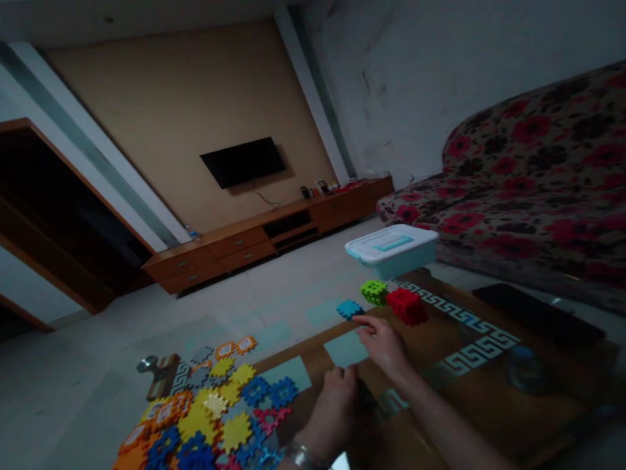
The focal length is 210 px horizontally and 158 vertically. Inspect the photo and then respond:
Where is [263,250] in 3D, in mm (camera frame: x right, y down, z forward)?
(-483, 204, 1975)

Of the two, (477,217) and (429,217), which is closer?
(477,217)

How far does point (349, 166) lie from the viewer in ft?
8.377

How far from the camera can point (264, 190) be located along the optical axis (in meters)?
2.166

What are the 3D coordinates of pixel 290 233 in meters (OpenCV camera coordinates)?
(-0.225, -0.017, 2.020)

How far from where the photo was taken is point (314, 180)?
2.366 meters

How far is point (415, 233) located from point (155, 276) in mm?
1989

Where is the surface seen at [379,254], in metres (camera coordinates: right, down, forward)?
(0.191, 0.076, 0.622)

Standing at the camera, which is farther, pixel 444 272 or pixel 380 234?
pixel 444 272

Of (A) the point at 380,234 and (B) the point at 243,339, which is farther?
(A) the point at 380,234

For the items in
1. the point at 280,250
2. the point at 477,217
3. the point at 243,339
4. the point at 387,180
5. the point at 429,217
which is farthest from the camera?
the point at 387,180

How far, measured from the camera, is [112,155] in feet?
4.883

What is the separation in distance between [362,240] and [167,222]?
197.3 cm

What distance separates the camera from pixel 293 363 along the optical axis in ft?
1.562

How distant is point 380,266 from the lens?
62.1cm

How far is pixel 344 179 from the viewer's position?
258.4 cm

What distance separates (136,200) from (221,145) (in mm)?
1004

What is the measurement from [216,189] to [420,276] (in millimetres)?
1932

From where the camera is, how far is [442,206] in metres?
1.179

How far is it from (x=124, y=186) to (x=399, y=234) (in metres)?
2.175

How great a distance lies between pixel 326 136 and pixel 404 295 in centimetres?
239.3

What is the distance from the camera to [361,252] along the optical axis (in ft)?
2.152

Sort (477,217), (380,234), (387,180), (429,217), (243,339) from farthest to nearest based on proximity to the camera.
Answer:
(387,180)
(429,217)
(477,217)
(380,234)
(243,339)
